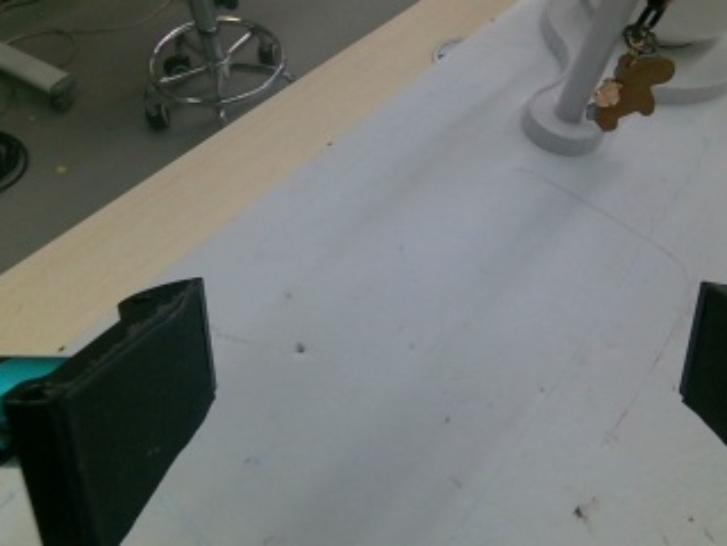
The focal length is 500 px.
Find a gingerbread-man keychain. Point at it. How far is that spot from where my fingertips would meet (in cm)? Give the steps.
Where the fingertips would meet: at (439, 305), depth ≈ 11.4 cm
Gingerbread-man keychain: at (623, 96), depth ≈ 31.2 cm
Ahead = object depth - fingertip depth = 31.2 - 11.4 = 19.8 cm
Right of the fingertips ≈ 13.4 cm
Down from the fingertips ≈ -11.9 cm
Distance = √(ahead² + right² + down²) = √(19.8² + 13.4² + (-11.9)²) = 26.7 cm
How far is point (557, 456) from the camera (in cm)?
23.7
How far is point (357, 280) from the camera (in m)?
0.282
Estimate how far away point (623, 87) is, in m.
0.307
